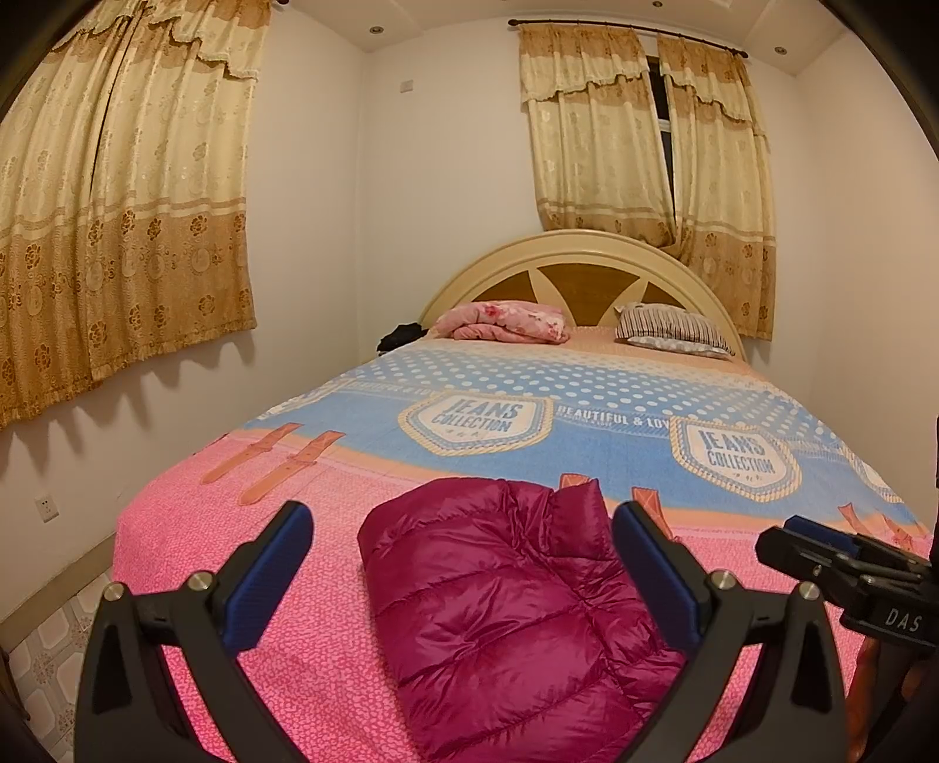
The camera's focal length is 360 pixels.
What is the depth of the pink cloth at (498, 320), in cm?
154.5
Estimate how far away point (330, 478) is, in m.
0.526
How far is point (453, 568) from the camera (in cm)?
26.2
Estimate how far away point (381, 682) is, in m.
0.230
